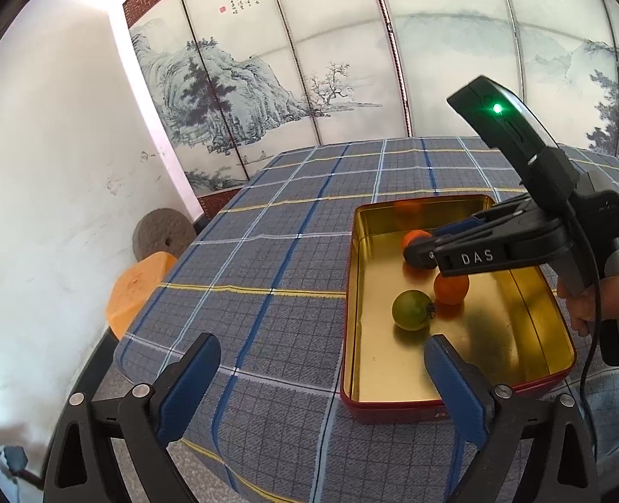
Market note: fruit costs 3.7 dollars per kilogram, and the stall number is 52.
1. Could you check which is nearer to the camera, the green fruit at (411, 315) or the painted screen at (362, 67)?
green fruit
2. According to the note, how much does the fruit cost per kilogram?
3.7 dollars
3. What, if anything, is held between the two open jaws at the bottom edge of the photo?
Nothing
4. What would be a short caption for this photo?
Robot grippers and a tray of fruit
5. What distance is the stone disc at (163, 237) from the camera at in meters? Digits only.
1.458
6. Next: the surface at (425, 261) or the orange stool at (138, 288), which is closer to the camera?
surface at (425, 261)
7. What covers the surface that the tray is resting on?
A checked cloth
